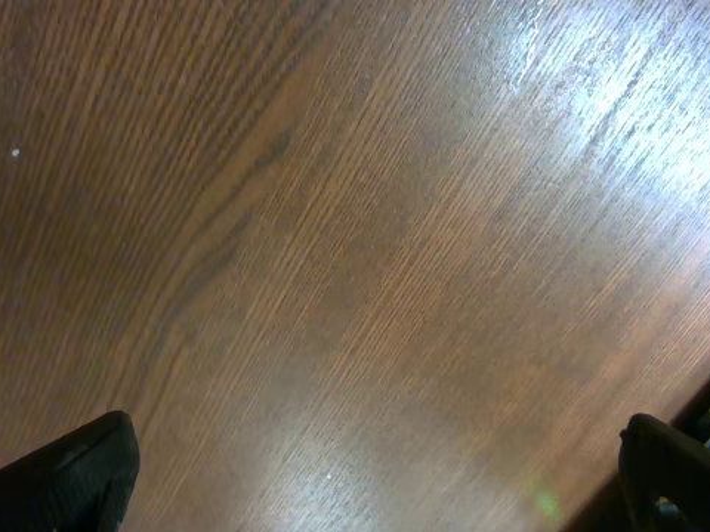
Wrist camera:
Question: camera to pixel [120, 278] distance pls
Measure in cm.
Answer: 20.0 centimetres.

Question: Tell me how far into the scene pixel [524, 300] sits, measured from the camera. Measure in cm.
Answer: 24.7 centimetres.

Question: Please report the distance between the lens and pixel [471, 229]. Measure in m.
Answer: 0.223 metres.

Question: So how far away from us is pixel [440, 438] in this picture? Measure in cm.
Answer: 27.8 centimetres.

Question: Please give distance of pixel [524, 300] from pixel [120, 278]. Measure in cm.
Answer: 19.1 centimetres.

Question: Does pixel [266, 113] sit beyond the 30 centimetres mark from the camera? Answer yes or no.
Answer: No.

